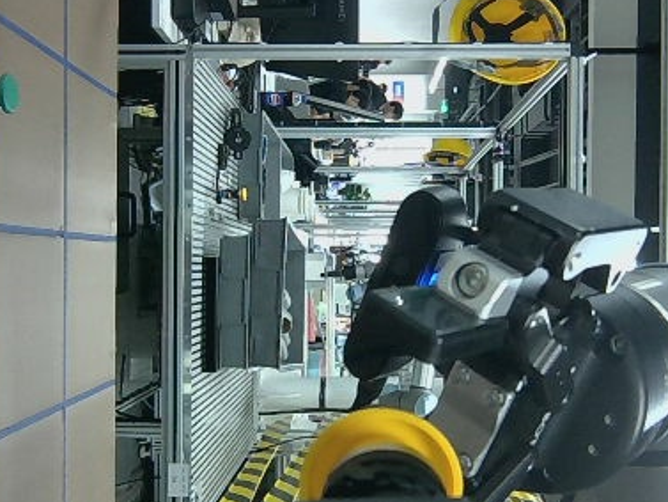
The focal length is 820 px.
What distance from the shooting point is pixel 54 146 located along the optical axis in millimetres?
1116

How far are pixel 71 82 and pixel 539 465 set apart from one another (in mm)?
1048

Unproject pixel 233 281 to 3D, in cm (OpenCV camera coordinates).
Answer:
(-29.1, 8.7, 235.9)

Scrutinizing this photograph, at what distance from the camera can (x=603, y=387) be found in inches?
10.87

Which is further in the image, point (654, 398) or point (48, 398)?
point (48, 398)

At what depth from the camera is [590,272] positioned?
282 millimetres

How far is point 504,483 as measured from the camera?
0.817 ft

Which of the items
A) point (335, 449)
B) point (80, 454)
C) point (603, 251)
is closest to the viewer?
point (335, 449)

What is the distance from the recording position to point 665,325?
12.21 inches

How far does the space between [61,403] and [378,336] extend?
1.037 metres

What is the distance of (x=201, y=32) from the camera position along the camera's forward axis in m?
2.183

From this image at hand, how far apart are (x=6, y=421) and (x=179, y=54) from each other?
126.1 cm

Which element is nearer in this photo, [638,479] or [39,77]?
[638,479]

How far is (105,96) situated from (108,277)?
0.294 meters

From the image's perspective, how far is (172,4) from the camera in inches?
79.43

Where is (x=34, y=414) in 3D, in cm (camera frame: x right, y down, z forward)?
(-38.5, 21.0, 104.7)

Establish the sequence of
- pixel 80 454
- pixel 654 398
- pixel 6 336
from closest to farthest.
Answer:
1. pixel 654 398
2. pixel 6 336
3. pixel 80 454

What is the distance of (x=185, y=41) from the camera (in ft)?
6.703

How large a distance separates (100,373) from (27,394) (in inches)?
10.99

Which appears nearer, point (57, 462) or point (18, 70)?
point (18, 70)

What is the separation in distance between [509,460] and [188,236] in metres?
1.848

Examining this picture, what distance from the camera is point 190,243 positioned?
2.053m

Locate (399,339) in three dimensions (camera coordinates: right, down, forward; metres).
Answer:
(0.016, 0.021, 0.195)
